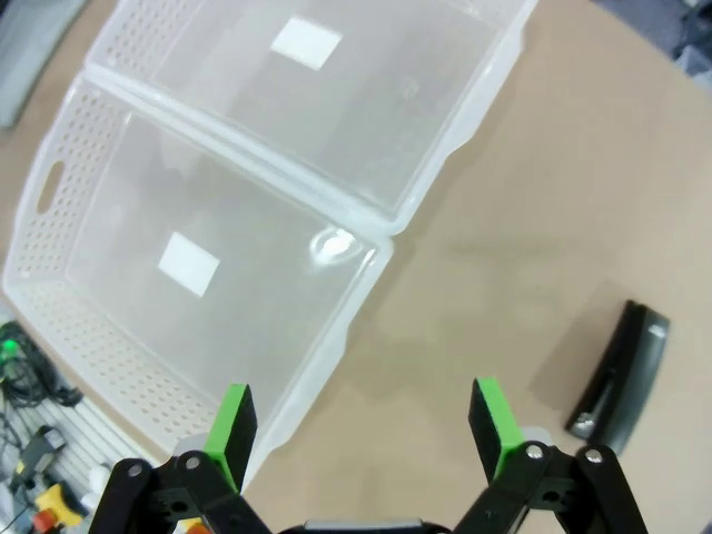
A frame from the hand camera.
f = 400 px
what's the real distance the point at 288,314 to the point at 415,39 23.7 cm
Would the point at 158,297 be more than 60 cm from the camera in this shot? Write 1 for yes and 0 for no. 0
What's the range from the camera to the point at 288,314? 30.6 cm
